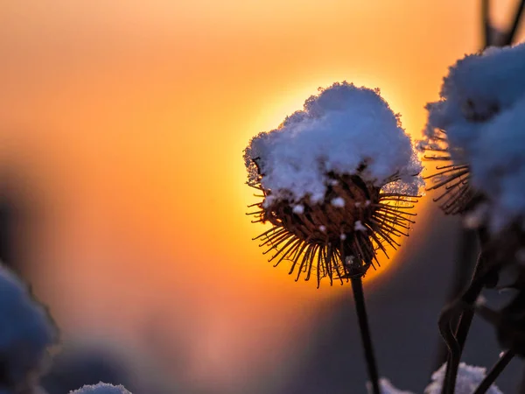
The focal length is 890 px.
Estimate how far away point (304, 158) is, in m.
0.131
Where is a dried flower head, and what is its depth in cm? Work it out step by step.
Location: (333, 184)
Endpoints: (307, 278), (361, 87)
Size in pixels = √((361 - 307)² + (278 - 87)²) = 198 px
Actual size ≈ 3.0 cm
Distance from the camera = focal length · actual size / size in pixels = 890 · 3.0 / 198 = 13.5 cm
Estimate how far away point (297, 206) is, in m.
0.133
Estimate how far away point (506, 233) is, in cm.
9.8
